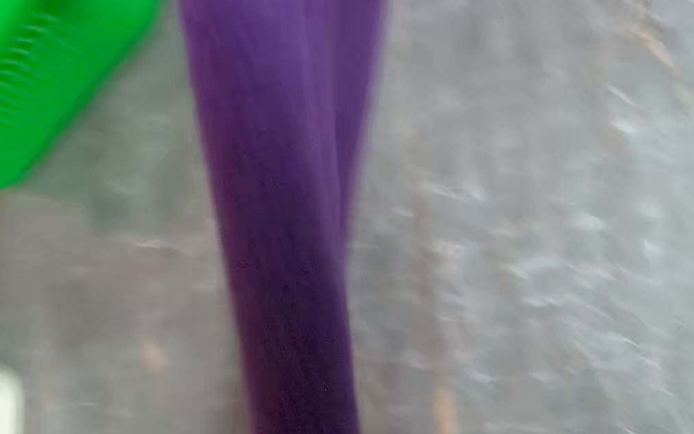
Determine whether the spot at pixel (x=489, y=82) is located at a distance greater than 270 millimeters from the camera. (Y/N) N
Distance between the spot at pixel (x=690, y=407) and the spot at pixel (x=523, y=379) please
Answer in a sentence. From the spot at pixel (x=690, y=407) to the spot at pixel (x=523, y=379) it is 55 millimeters.
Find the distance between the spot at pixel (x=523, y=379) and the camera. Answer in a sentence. The estimated depth of the spot at pixel (x=523, y=379) from the camera is 188 millimeters.
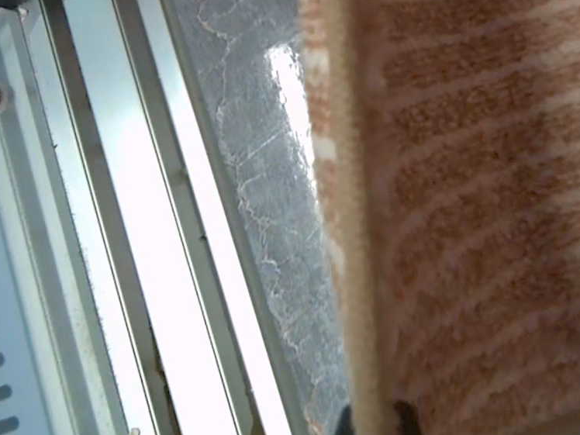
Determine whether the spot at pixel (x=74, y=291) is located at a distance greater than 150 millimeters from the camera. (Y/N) Y
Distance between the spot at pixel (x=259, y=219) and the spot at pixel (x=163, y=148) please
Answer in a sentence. From the spot at pixel (x=259, y=219) to the spot at pixel (x=163, y=148) it is 43 millimeters.
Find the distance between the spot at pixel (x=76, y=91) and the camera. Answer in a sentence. The estimated depth of the spot at pixel (x=76, y=91) from the camera is 203 millimeters.
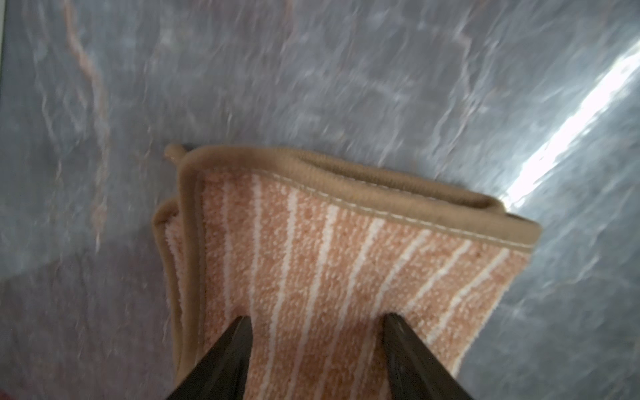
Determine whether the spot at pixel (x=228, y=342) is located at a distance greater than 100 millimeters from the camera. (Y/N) N
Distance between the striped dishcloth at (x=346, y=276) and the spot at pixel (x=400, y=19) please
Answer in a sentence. From the striped dishcloth at (x=346, y=276) to the spot at pixel (x=400, y=19) it is 91 millimeters.
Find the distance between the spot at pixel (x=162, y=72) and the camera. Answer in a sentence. The estimated depth of the spot at pixel (x=162, y=72) from the camera is 102 millimeters.
